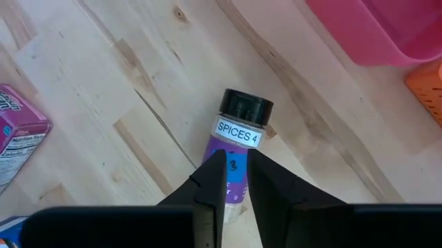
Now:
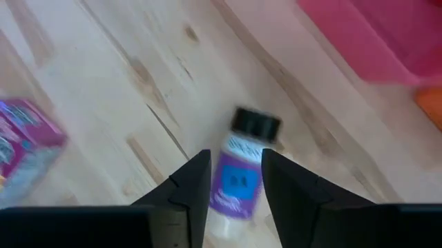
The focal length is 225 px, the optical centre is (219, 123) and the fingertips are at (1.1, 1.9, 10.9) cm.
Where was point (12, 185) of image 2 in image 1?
out of view
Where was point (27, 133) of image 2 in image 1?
[7, 118]
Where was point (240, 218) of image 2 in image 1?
[230, 202]
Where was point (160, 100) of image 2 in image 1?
[148, 83]
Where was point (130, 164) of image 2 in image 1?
[118, 150]
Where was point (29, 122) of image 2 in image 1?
[8, 107]
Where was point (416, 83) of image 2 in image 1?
[409, 65]
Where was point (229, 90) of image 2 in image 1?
[219, 72]
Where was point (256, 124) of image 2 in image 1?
[246, 106]
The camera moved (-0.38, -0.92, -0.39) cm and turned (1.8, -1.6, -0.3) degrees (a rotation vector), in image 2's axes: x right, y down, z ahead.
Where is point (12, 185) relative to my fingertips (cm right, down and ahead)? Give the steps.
Match in image 1: out of view, so can't triangulate
Estimated depth ≈ 22.5 cm
Right of the camera ≈ -21.0 cm
Down from the camera ≈ 6.3 cm
Offset = (right, down, depth) - fingertips = (-21.0, 6.3, 22.5) - (1.1, 1.9, 10.9) = (-22.1, 4.4, 11.6) cm
Between the fingers? no
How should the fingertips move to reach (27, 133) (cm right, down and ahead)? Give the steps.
Match in image 1: (7, 118)
Lens distortion: small
Corrected for the turn = (7, 118) rotated by (-1.8, 1.6, 0.3) degrees = (19, 124)
Shift in y = 124 - 133 = -9 px, too small to triangulate
Estimated depth ≈ 21.4 cm
Right of the camera ≈ -18.6 cm
Down from the camera ≈ 1.0 cm
Offset = (right, down, depth) - fingertips = (-18.6, 1.0, 21.4) - (1.1, 1.9, 10.9) = (-19.7, -0.9, 10.5) cm
Between the fingers? no
